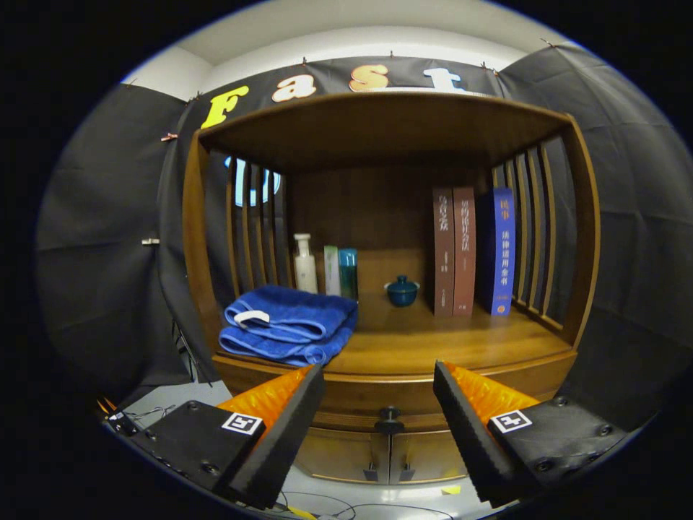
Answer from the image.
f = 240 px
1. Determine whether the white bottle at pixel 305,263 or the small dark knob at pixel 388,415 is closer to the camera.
small dark knob
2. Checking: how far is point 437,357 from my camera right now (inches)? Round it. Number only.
10
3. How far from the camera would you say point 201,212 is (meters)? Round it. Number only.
0.29
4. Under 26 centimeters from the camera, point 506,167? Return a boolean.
False
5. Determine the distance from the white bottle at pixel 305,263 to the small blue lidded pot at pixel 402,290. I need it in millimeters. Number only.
211
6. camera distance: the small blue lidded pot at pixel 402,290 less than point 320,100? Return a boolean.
False
